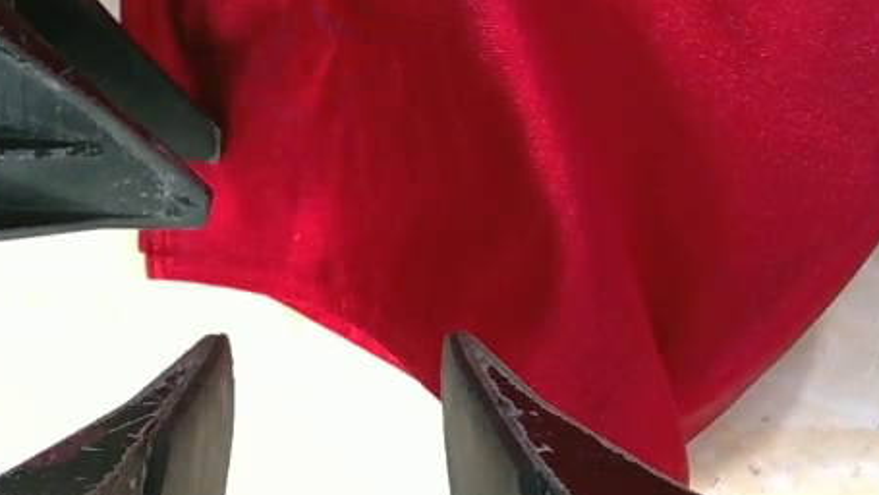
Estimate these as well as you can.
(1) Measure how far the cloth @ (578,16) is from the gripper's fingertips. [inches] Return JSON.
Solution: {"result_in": 3.8}
